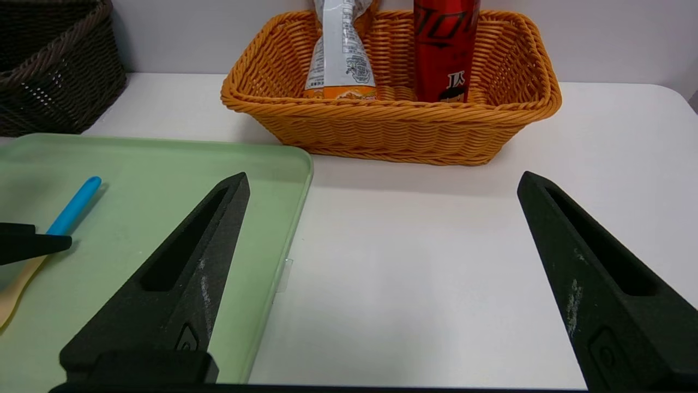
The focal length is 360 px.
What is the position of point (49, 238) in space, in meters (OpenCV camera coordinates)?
(-0.245, 0.030, 0.285)

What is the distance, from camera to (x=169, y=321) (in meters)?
0.070

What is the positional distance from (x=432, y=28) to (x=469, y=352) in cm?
26.0

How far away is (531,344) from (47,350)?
345 mm

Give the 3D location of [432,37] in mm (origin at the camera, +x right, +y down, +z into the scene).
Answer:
(71, -143, 309)

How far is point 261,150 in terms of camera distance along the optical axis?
37.8 cm

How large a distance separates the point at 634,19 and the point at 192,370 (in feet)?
1.683

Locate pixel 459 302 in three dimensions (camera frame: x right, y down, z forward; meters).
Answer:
(0.081, 0.076, 0.267)

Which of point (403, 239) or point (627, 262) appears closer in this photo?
point (627, 262)

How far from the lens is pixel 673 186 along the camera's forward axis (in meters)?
0.328

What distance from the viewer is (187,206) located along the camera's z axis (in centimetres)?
34.3

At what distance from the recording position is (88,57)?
422 mm

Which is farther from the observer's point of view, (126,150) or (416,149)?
(126,150)

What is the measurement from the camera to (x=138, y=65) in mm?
522

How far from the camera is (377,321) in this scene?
0.259 meters

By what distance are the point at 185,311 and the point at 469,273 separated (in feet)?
0.805

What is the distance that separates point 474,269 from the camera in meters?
0.285

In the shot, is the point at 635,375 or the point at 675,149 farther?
the point at 675,149

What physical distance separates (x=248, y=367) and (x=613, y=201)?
0.339 meters

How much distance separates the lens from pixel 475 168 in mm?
359

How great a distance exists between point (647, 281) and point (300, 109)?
0.839ft

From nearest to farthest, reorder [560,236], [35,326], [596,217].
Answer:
[560,236] < [35,326] < [596,217]

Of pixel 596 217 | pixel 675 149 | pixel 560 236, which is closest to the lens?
pixel 560 236
